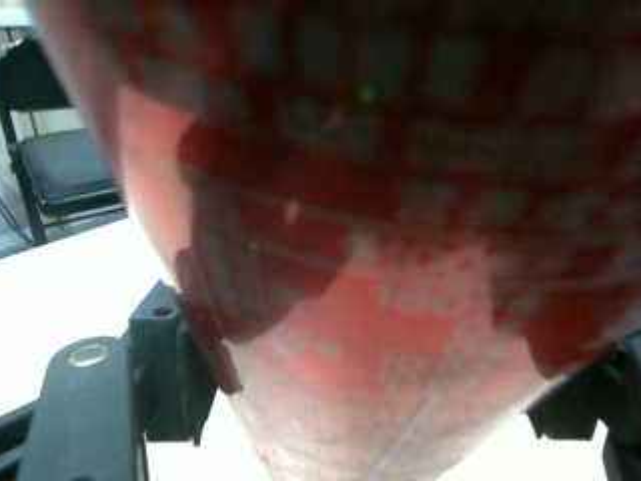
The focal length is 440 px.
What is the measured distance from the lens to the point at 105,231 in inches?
18.46

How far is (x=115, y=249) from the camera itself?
44.4 cm

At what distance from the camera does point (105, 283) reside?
0.400 m

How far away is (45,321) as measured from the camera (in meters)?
0.354

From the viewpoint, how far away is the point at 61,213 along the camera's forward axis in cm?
99.0

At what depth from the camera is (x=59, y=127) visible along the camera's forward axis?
4.454 feet

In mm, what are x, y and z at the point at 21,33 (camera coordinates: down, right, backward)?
(-589, -851, -1209)

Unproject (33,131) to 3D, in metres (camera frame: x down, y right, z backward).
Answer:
(-0.333, -0.877, -1.301)

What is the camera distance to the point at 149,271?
1.379 feet

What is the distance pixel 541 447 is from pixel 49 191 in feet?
3.506

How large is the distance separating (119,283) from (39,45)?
644 millimetres

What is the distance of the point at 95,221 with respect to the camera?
1.598 m

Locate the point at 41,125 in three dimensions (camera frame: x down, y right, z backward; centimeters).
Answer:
(-35.5, -86.1, -131.4)

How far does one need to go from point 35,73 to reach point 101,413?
3.246ft

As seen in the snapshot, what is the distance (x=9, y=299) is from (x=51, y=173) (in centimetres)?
80.0

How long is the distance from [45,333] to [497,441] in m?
0.357

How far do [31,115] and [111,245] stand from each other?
1.124m

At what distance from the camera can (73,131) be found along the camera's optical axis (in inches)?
48.89
